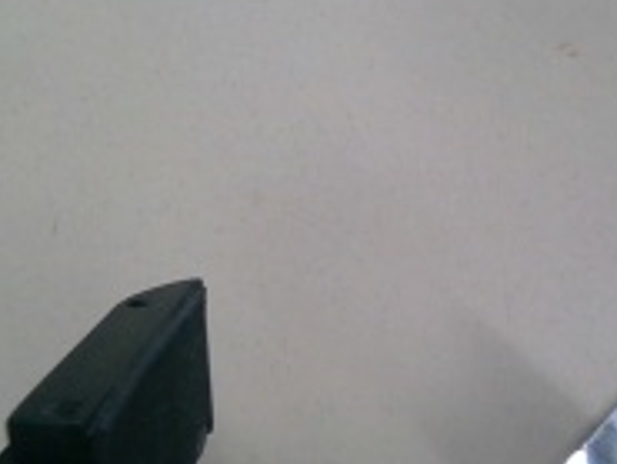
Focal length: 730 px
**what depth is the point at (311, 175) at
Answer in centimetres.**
17.0 centimetres

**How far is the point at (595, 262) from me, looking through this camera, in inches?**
5.9 inches

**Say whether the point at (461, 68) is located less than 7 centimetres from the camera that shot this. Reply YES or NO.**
NO

